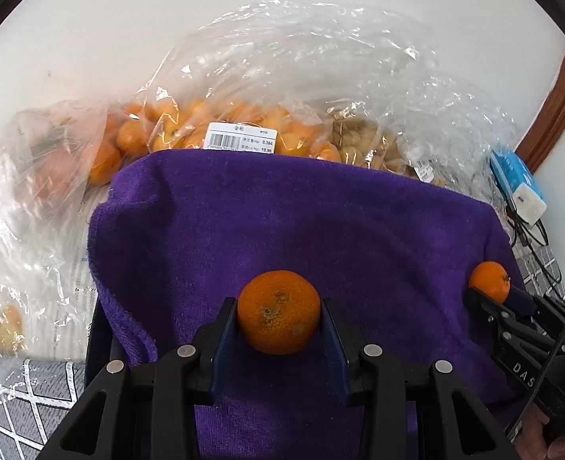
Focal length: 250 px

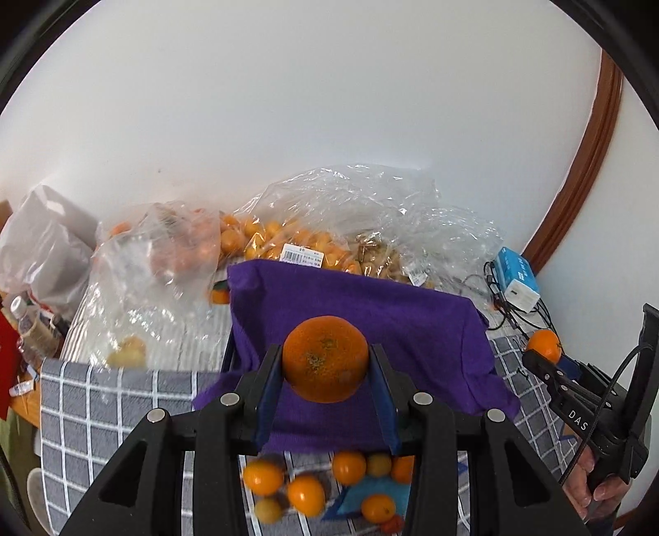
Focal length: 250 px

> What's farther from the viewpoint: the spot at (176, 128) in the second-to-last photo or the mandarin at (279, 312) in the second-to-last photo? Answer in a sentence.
Of the spot at (176, 128) in the second-to-last photo and the mandarin at (279, 312) in the second-to-last photo, the one farther from the camera is the spot at (176, 128) in the second-to-last photo.
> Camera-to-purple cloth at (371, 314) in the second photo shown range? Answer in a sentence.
The range from the camera to the purple cloth at (371, 314) in the second photo shown is 13.0 in.
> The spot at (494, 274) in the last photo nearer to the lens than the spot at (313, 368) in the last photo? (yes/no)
no
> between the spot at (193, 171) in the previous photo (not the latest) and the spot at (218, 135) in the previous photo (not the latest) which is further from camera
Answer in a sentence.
Seen from the camera, of the spot at (193, 171) in the previous photo (not the latest) and the spot at (218, 135) in the previous photo (not the latest) the further one is the spot at (218, 135) in the previous photo (not the latest).
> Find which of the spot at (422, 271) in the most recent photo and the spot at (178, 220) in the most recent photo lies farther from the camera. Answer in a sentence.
Measured from the camera, the farther of the spot at (422, 271) in the most recent photo and the spot at (178, 220) in the most recent photo is the spot at (422, 271) in the most recent photo.
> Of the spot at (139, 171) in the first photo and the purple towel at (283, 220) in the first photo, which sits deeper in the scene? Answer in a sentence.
Seen from the camera, of the spot at (139, 171) in the first photo and the purple towel at (283, 220) in the first photo the further one is the purple towel at (283, 220) in the first photo.
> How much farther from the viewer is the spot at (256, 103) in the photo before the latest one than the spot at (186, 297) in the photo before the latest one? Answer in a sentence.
The depth offset of the spot at (256, 103) in the photo before the latest one relative to the spot at (186, 297) in the photo before the latest one is 2.5 in.
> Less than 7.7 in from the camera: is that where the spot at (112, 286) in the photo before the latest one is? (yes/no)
yes
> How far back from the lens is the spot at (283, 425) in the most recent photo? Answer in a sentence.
The camera depth at the spot at (283, 425) in the most recent photo is 8.2 in.
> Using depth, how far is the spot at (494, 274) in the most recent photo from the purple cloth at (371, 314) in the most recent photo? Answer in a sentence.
The actual distance between the spot at (494, 274) in the most recent photo and the purple cloth at (371, 314) in the most recent photo is close to 15.7 in.
